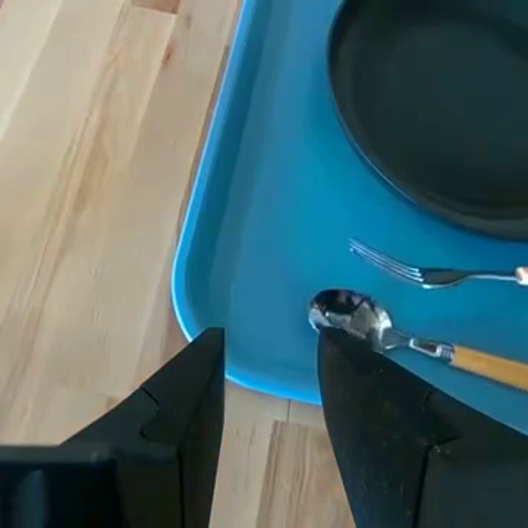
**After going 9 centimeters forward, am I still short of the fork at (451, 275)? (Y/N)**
Y

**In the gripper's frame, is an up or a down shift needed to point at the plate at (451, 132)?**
up

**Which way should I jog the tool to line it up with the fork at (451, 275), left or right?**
right

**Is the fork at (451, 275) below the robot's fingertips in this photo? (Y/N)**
N

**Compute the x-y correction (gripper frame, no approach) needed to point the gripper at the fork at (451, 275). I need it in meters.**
0.14 right, 0.06 down

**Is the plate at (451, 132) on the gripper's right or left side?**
right

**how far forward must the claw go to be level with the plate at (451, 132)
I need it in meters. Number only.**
0.28

